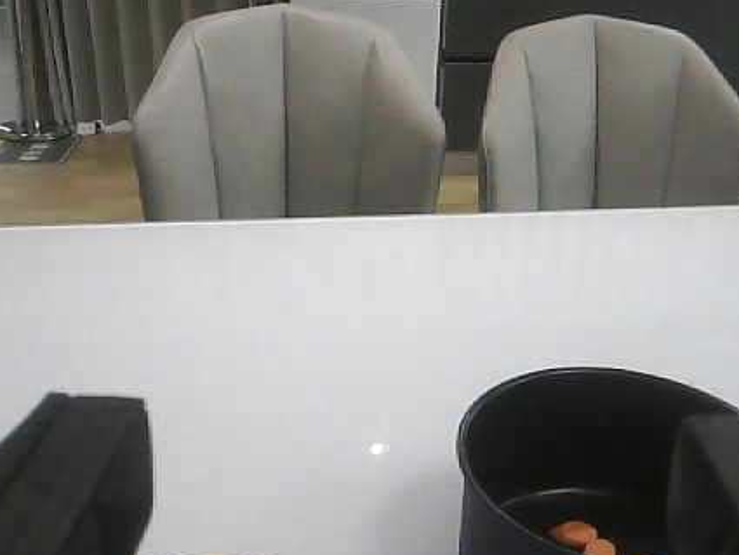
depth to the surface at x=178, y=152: 1253mm
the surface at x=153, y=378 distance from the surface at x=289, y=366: 100mm
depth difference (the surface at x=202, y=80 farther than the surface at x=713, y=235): 356mm
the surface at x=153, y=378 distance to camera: 648mm
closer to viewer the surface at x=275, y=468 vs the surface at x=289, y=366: the surface at x=275, y=468
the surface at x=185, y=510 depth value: 513mm
